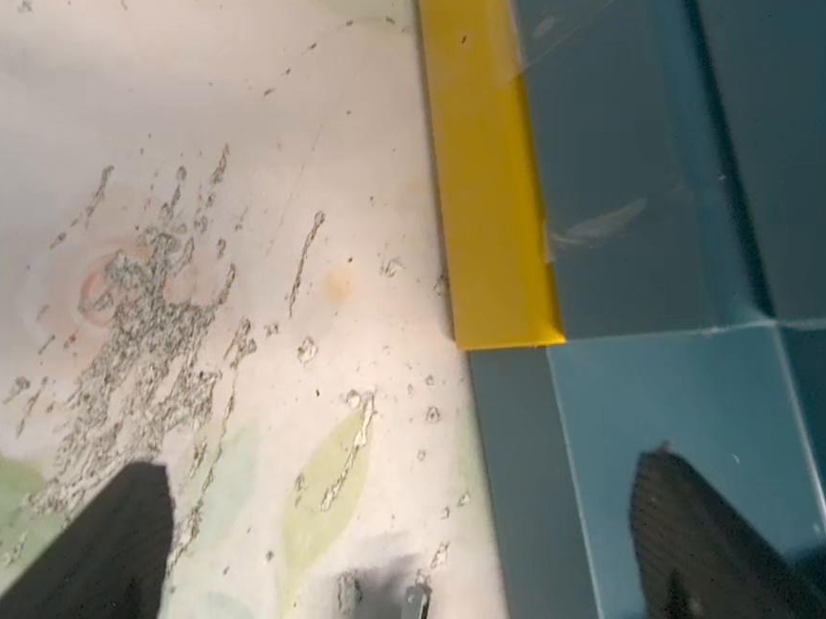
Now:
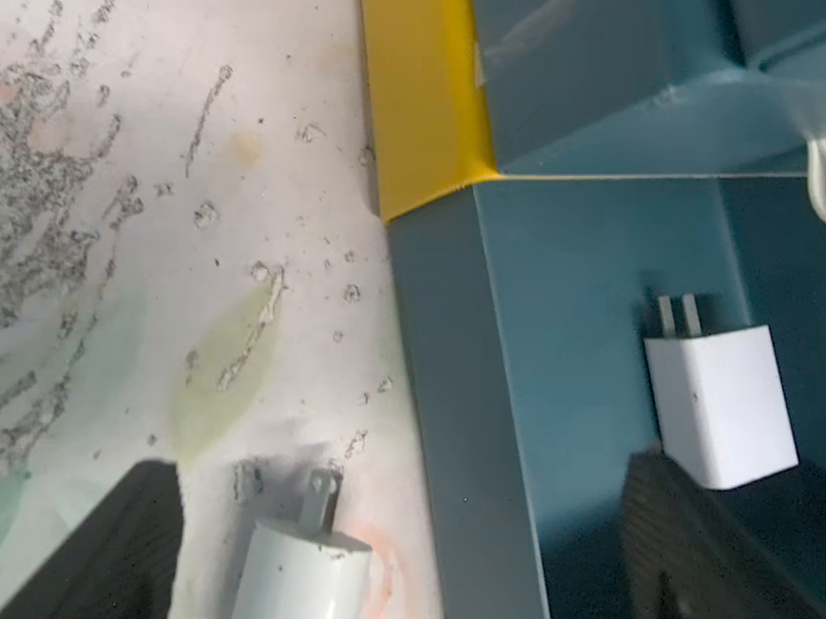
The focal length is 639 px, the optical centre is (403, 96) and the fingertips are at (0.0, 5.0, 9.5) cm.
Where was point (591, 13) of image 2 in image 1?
[644, 238]
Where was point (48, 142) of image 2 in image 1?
[178, 293]
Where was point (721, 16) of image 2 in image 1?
[755, 281]
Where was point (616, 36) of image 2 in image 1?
[667, 268]
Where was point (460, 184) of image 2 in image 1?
[532, 343]
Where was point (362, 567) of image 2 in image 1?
out of view
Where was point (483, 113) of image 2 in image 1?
[550, 287]
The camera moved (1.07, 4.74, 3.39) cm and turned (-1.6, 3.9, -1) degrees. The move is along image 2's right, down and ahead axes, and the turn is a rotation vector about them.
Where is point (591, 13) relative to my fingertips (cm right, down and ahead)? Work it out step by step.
In image 1: (644, 238)
Lens distortion: small, but non-square pixels can throw off triangulation
Depth by eye ≈ 13.6 cm
Right of the camera ≈ 4.0 cm
Down from the camera ≈ -1.6 cm
Offset = (right, down, depth) - fingertips = (4.0, -1.6, 13.6) - (0.0, 5.0, 9.5) = (4.0, -6.6, 4.1) cm
Between the fingers? no
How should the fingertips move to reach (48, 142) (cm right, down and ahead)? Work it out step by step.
In image 1: (178, 293)
Lens distortion: small, but non-square pixels can throw off triangulation
Depth by eye ≈ 20.0 cm
Right of the camera = (x - centre x) · depth / focal length = (48 - 403) · 20.0 / 639 = -11.1 cm
Down from the camera = (y - centre y) · depth / focal length = (142 - 96) · 20.0 / 639 = 1.4 cm
Offset = (right, down, depth) - fingertips = (-11.1, 1.4, 20.0) - (0.0, 5.0, 9.5) = (-11.1, -3.6, 10.5) cm
Between the fingers? no
